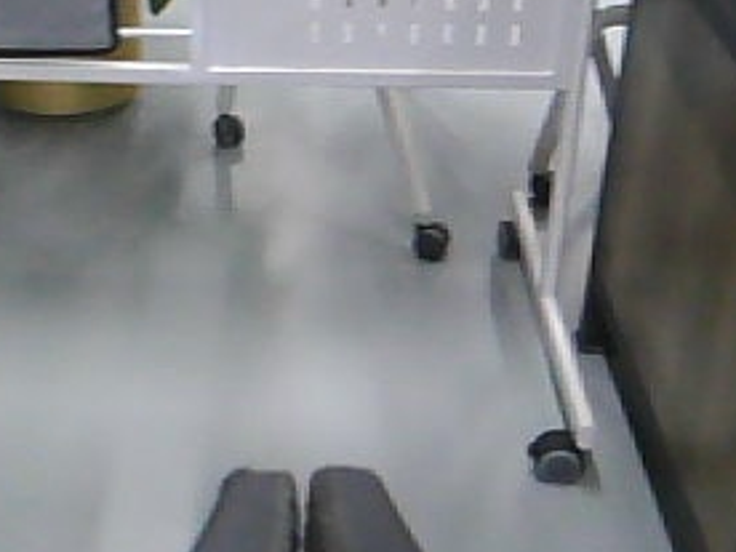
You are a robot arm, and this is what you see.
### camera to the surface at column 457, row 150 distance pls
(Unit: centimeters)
Estimated at 237.9 cm.

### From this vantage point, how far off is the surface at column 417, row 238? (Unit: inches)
About 79.5 in.

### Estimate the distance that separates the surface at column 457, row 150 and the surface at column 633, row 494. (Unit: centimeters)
They're about 95.4 cm apart.

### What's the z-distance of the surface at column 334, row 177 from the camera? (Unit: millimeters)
Maybe 2258 mm.

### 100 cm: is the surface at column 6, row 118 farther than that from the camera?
yes

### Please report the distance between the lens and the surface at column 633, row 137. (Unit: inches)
About 61.9 in from the camera.

